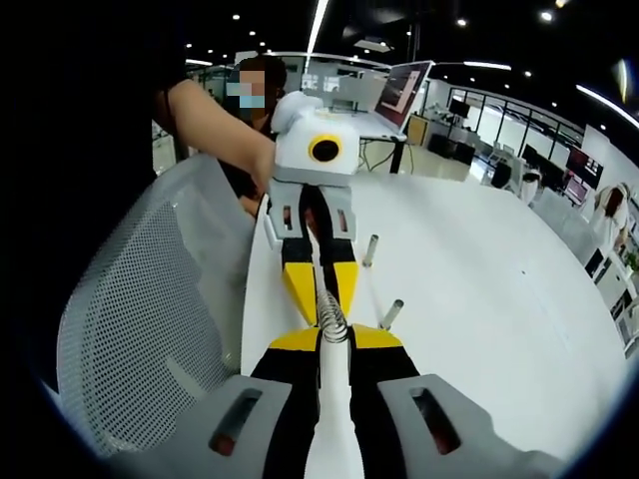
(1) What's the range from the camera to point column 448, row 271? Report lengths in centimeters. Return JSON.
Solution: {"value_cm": 34.1}
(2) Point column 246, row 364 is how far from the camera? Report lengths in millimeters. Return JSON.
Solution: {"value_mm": 197}
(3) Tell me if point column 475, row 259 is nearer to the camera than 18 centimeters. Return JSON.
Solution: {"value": false}
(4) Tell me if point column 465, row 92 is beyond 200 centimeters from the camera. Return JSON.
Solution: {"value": true}
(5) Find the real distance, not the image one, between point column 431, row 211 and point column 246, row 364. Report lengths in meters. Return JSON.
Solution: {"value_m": 0.531}
